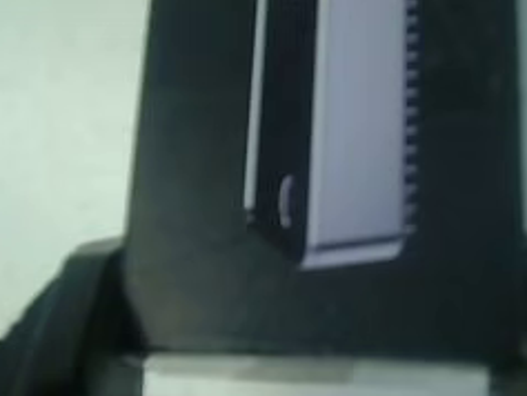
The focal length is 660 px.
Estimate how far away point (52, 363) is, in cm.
7.8
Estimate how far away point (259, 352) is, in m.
0.090
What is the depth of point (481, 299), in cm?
8.9
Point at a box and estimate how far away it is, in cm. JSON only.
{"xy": [325, 185], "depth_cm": 9.2}
